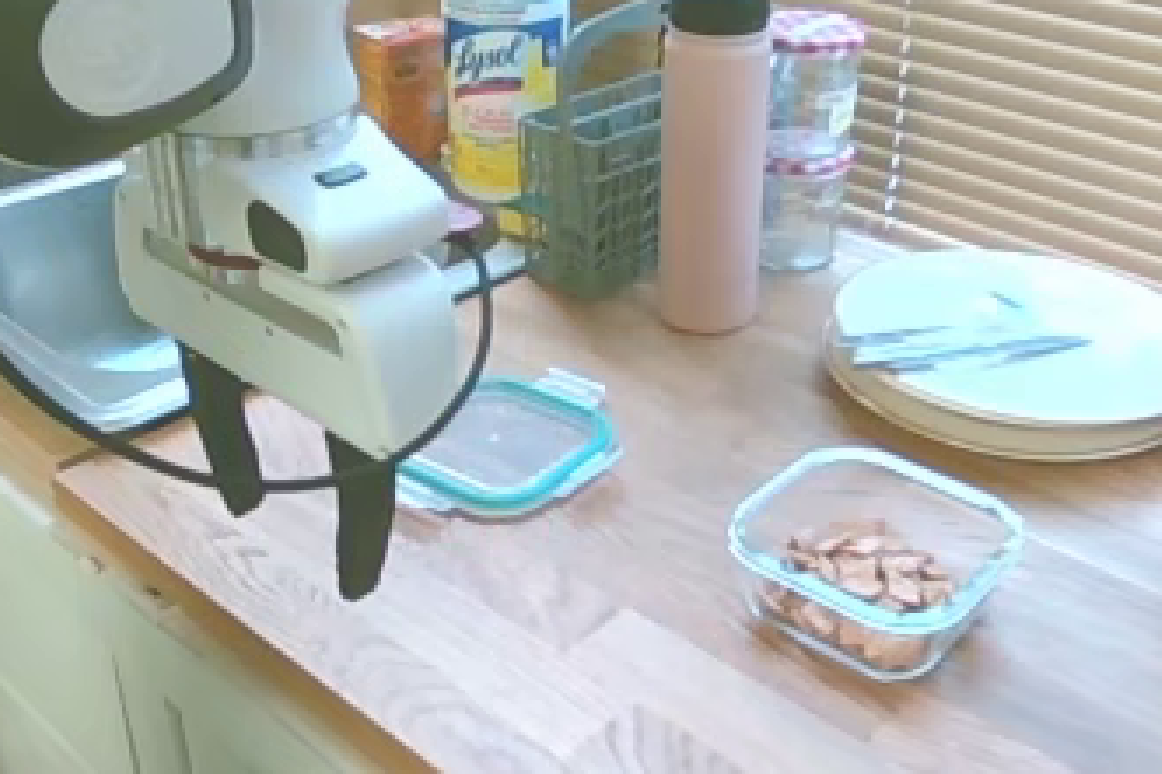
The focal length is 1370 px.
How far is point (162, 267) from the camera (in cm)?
60.8
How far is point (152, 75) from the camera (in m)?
0.439
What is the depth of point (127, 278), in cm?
63.4
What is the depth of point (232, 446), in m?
0.651
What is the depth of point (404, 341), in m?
0.518
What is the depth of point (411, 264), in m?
0.526
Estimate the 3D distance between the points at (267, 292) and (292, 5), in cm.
12.3
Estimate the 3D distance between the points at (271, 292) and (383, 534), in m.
0.125
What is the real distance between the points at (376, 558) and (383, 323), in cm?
15.2
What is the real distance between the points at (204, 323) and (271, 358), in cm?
4.8
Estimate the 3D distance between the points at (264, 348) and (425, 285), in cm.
9.2
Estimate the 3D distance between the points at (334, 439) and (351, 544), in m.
0.053
